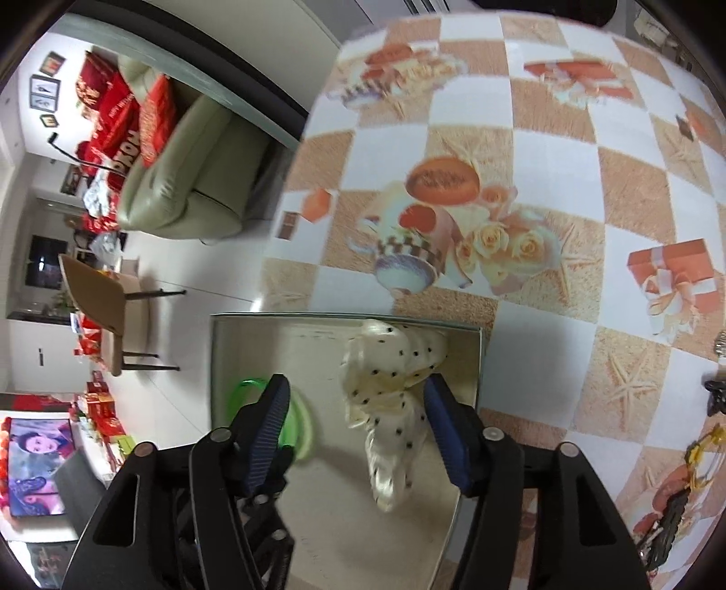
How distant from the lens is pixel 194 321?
4.230 ft

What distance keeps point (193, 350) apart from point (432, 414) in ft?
4.86

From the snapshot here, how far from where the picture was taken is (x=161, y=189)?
59.4 cm

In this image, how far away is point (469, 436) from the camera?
0.249ft

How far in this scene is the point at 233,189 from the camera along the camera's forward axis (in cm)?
81.8

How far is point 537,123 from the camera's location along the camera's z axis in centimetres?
13.5

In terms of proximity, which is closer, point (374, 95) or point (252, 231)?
point (374, 95)

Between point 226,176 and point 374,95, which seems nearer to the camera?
point 374,95

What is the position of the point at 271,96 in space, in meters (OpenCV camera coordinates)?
(-0.260, -0.658, 0.645)

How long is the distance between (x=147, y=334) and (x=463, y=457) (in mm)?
2226

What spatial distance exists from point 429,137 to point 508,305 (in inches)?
5.30

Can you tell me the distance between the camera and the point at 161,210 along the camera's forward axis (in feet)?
2.16

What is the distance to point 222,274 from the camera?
1.19 meters

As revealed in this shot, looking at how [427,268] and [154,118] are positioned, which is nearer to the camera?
[427,268]

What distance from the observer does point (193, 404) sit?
4.152 ft

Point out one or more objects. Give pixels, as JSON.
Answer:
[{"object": "chair", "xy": [105, 308]}, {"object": "scrunchie", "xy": [390, 400]}]

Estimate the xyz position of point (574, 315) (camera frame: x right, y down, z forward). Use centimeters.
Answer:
(12.6, 0.3, 12.5)

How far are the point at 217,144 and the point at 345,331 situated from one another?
83.9cm
